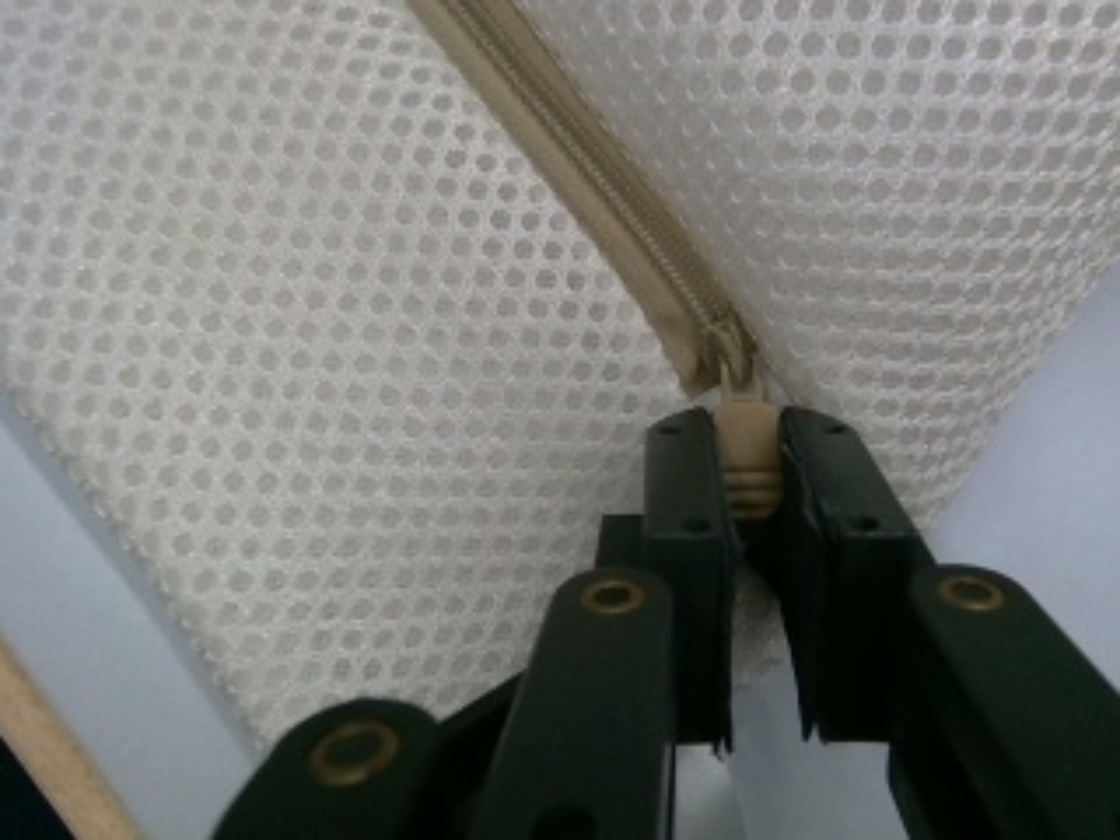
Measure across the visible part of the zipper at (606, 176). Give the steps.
Actual size ≈ 1.1 cm
Edge pixels: (568, 204), (628, 162)
Size in the image = sqrt((628 - 568)^2 + (204 - 162)^2) = 73 px
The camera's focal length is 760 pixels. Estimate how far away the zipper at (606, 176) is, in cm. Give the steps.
Distance from the camera = focal length * actual size / size in the image = 760 * 1.1 / 73 = 11.5 cm
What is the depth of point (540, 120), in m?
0.113
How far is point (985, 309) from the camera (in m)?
0.119
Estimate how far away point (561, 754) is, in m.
0.051
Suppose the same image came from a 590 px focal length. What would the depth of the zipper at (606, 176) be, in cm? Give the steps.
Distance from the camera = focal length * actual size / size in the image = 590 * 1.1 / 73 = 8.9 cm
